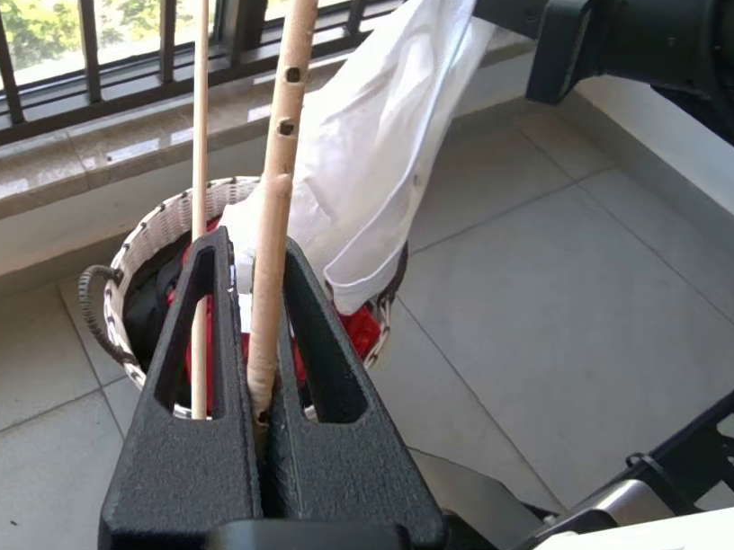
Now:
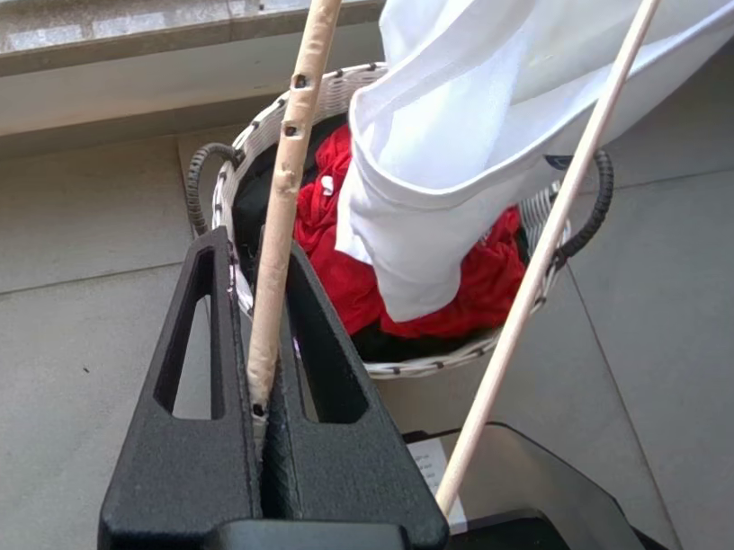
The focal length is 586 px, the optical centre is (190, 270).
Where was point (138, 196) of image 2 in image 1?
[33, 343]
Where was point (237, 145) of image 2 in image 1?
[114, 265]
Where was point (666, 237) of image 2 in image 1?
[473, 276]
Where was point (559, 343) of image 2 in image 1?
[426, 379]
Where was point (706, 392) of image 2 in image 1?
[545, 388]
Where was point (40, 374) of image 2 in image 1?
out of view
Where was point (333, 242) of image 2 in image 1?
hidden
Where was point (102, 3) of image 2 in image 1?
out of view
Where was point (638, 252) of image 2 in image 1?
[458, 292]
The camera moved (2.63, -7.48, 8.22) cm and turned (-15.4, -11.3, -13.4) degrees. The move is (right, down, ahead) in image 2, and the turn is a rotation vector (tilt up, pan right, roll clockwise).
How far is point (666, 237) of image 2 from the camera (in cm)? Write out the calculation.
Match in image 1: (473, 276)
Lens distortion: too large to triangulate
Depth by eye: about 100.5 cm
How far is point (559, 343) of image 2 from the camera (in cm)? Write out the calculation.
Match in image 1: (426, 379)
Lens distortion: small
Corrected for the turn = (426, 379) rotated by (15.4, 11.3, 13.4) degrees = (548, 294)
Shift in y = 294 - 343 = -49 px
Pixels from centre = 294 - 270 = 24 px
Depth = (focal length * move down - pixels from centre * move ahead) / shift = (586 * (-7.48) - 24 * 8.22) / (-49) = (-4383.28 - 197.28) / (-49) = -4580.56 / (-49) = 93.5 cm
